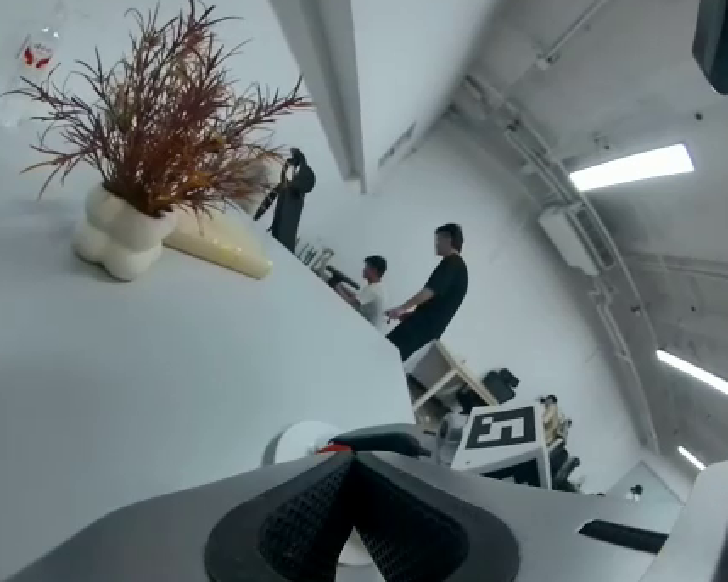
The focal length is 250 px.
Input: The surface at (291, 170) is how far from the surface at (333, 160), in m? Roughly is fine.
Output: About 0.97 meters
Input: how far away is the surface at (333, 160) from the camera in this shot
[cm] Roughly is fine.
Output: About 194 centimeters
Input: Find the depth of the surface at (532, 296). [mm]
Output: About 3392 millimeters
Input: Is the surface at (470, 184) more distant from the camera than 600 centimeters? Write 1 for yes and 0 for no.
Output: 0
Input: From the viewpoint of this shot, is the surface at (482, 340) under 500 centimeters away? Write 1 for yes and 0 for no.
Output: 1
